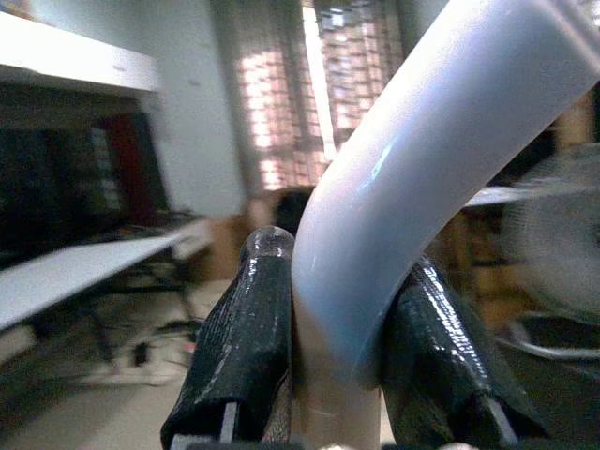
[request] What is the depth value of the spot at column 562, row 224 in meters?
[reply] 0.872 meters
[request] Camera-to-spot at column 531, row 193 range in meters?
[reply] 0.889 meters
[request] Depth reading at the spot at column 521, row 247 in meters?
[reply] 0.901 meters
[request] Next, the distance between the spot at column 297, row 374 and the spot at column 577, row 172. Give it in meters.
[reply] 1.018 meters
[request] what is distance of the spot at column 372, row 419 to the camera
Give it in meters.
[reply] 0.078 meters
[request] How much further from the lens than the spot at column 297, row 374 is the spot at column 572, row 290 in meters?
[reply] 0.807 meters
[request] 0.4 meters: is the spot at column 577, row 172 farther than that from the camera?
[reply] yes
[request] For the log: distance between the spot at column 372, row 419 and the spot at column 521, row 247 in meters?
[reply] 0.967 meters
